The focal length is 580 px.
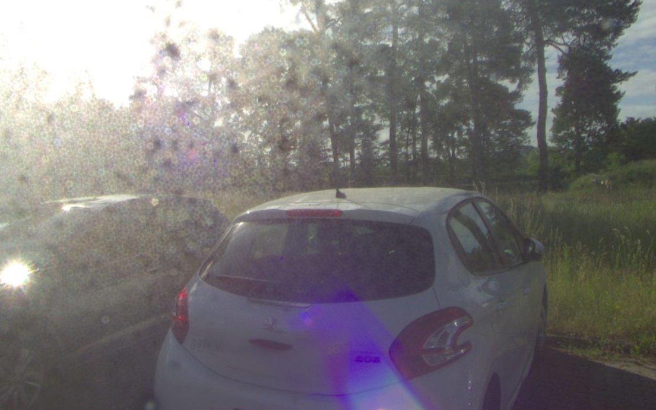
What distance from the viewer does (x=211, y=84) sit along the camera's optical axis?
5573 cm

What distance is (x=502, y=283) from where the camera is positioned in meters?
3.25

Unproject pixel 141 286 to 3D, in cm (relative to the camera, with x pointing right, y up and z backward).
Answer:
(-152, -64, -459)

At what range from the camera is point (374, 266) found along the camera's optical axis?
9.32ft

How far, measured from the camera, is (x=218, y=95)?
55.6m

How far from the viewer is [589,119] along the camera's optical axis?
143 feet

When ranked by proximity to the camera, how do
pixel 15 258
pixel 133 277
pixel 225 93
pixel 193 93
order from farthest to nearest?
pixel 193 93 > pixel 225 93 > pixel 133 277 > pixel 15 258

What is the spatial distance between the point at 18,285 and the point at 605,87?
144ft

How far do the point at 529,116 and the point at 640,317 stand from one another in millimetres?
47199

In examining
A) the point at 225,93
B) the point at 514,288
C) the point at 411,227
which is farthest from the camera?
the point at 225,93

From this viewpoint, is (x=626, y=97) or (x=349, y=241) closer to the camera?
(x=349, y=241)

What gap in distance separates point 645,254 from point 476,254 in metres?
6.60

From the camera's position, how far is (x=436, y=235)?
2.85 metres

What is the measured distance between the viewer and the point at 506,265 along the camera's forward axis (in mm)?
3526

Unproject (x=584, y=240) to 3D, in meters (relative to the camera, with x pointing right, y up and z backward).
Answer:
(3.74, -0.51, -9.38)

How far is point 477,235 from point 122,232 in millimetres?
4351

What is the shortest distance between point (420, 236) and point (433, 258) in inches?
5.7

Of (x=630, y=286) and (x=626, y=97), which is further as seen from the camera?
(x=626, y=97)

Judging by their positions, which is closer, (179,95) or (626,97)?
(626,97)

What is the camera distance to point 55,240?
18.3 feet

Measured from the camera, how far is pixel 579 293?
6532mm

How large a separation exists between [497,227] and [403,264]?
1407mm

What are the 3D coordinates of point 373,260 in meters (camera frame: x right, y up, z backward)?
(0.20, -0.25, -2.75)
